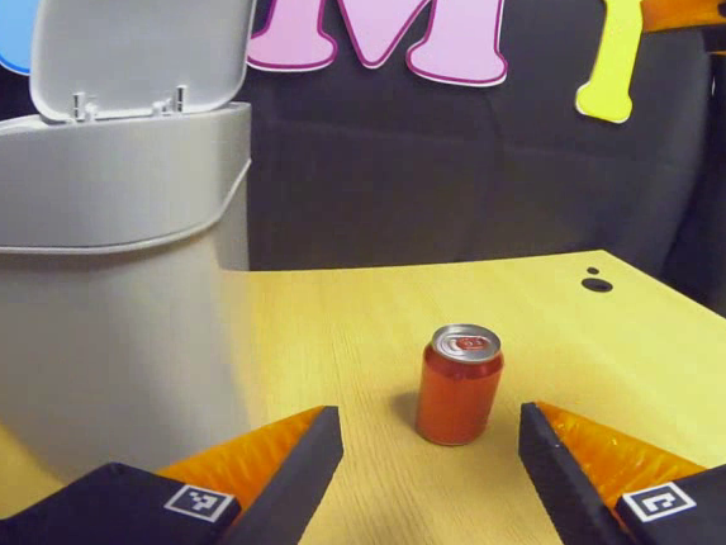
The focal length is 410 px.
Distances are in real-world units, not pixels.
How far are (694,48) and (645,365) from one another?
2.416 ft

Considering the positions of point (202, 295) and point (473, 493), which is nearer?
point (202, 295)

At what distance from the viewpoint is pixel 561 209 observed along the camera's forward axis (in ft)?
2.19

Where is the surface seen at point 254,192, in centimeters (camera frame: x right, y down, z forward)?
(-15.3, -12.0, 53.4)

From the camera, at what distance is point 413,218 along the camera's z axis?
616mm

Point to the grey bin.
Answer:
(66, 288)

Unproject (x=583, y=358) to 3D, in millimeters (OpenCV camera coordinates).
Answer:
(269, 131, 446)

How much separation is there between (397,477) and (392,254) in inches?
16.54

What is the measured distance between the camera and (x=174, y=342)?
5.96 inches

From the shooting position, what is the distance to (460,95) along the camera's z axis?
0.49 metres

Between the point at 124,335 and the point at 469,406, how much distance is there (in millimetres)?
264

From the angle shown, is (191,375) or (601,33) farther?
(601,33)

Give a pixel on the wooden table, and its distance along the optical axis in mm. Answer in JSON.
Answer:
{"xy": [636, 364], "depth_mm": 419}

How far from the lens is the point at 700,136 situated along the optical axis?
2.078 feet

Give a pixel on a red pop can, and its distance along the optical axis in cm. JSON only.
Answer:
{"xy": [459, 383], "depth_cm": 29.7}

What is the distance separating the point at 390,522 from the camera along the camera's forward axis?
0.26 metres

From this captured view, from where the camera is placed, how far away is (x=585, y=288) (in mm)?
617

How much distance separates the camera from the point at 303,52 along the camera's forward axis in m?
0.42

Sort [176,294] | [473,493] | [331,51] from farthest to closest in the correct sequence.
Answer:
[331,51] > [473,493] > [176,294]

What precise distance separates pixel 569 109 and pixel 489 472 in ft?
1.95
